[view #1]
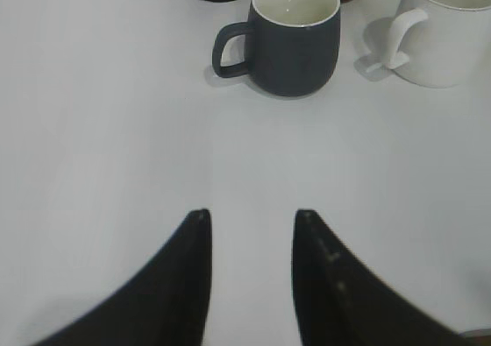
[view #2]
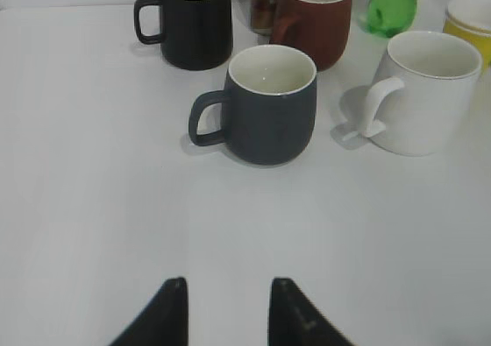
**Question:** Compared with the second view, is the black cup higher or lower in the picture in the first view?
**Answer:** higher

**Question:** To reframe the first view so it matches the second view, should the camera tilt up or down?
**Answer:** up

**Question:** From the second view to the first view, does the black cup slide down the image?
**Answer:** no

